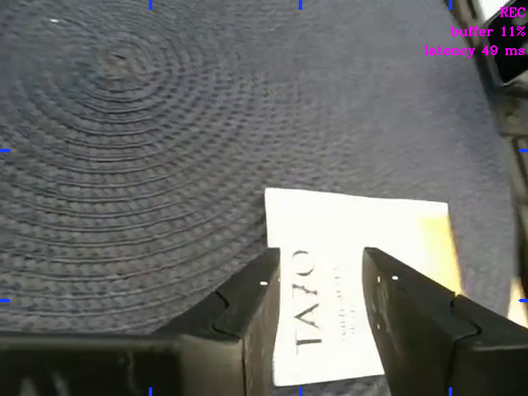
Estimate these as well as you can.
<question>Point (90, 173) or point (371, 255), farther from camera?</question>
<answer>Point (90, 173)</answer>
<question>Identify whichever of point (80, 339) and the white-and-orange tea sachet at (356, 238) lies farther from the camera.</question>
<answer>The white-and-orange tea sachet at (356, 238)</answer>
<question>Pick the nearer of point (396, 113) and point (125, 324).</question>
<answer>Point (125, 324)</answer>
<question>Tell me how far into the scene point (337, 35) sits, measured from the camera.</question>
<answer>18.3cm</answer>
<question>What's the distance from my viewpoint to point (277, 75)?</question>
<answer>16.3cm</answer>
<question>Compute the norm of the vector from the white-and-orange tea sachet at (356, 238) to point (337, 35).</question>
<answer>11.0cm</answer>
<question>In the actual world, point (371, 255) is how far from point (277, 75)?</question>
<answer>10.0cm</answer>
